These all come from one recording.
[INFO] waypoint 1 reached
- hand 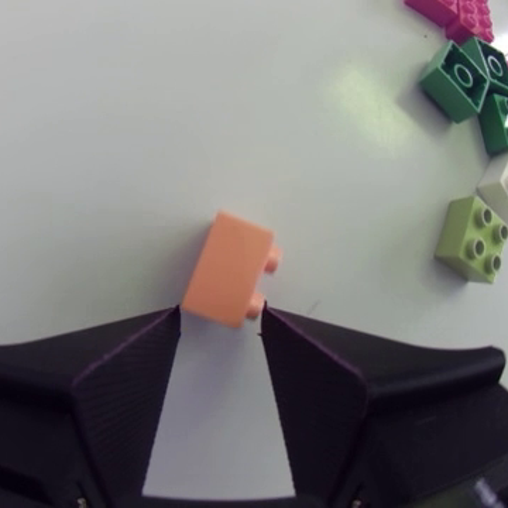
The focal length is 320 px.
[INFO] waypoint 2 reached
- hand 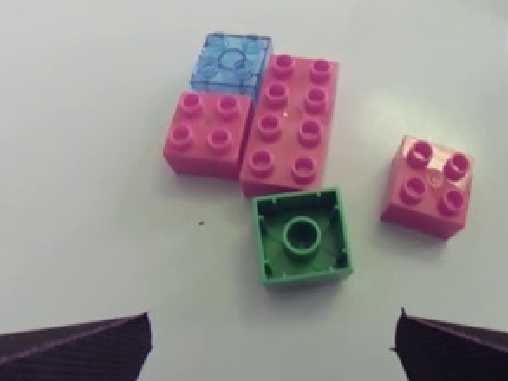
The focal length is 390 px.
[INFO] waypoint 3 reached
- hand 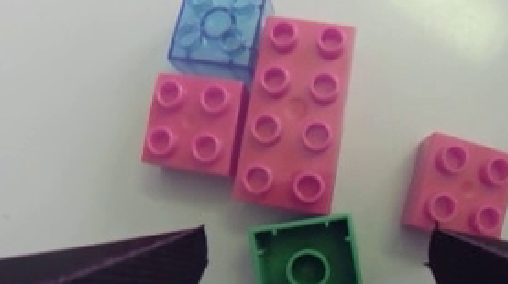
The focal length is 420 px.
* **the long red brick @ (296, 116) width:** 3.1 centimetres.
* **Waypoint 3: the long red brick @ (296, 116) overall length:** 6.2 centimetres.
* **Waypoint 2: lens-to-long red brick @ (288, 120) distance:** 15.3 centimetres.
